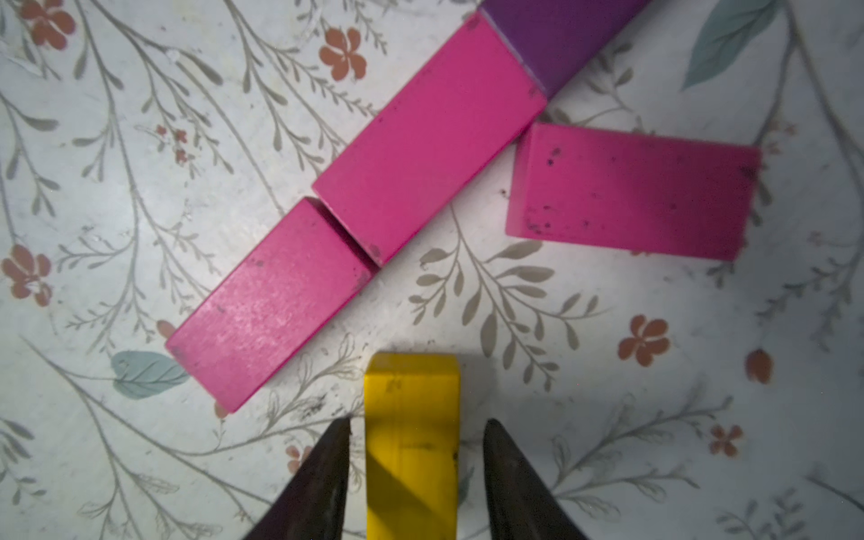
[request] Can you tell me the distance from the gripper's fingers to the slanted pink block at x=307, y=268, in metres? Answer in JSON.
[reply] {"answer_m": 0.060}
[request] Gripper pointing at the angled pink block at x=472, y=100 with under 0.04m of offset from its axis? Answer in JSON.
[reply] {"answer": false}
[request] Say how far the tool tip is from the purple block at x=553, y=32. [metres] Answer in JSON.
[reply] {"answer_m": 0.112}
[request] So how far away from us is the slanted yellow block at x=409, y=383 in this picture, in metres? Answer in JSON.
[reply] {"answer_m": 0.086}
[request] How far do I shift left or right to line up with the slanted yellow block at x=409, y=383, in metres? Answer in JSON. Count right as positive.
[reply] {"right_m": -0.003}
